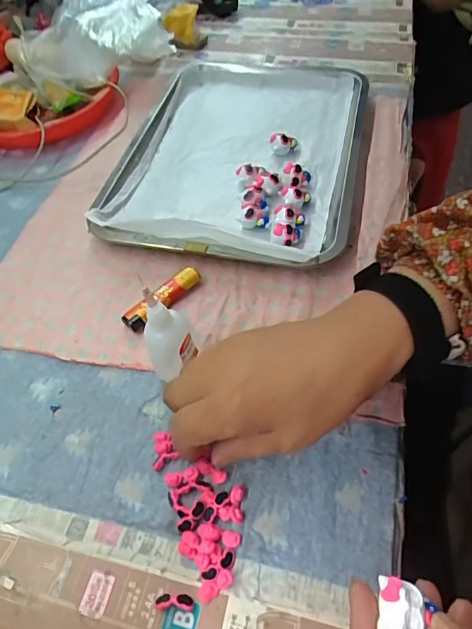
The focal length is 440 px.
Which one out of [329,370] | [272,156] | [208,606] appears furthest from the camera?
[272,156]

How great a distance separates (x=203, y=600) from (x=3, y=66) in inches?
27.33

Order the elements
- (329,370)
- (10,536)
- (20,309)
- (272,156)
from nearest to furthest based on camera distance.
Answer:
(329,370)
(10,536)
(20,309)
(272,156)

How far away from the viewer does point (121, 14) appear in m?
0.571

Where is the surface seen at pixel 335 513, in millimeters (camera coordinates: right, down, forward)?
(66, 133, 295)

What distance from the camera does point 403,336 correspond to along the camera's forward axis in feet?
0.836

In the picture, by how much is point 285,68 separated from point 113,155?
25.8 cm

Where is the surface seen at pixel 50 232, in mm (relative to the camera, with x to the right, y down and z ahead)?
(-200, -89, 477)

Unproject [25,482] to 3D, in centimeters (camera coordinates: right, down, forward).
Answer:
(-15.2, 12.1, 31.9)

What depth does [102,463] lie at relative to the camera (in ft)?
1.066

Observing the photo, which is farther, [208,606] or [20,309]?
[20,309]

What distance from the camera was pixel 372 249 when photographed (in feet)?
1.408

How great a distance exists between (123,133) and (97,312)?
0.271 metres

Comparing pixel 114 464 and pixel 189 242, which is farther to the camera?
pixel 189 242

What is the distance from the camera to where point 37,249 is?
46.3cm

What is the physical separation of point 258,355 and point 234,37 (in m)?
0.634

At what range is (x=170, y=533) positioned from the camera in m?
0.294

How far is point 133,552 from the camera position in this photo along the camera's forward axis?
11.42 inches

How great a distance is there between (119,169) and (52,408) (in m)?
0.275

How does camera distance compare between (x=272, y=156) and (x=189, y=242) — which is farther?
(x=272, y=156)

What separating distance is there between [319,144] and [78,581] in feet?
1.576

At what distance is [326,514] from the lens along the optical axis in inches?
11.60

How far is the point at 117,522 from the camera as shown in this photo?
30.1 cm
